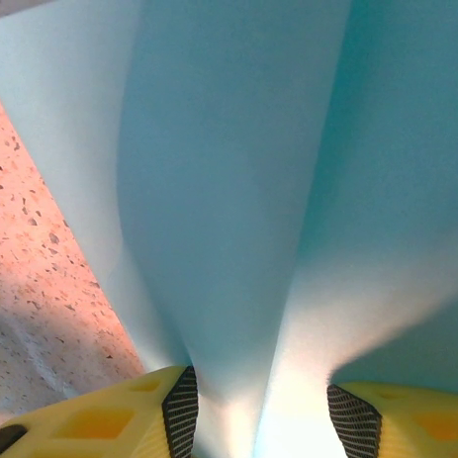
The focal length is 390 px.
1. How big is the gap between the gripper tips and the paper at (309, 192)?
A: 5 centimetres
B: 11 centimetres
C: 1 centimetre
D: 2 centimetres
A
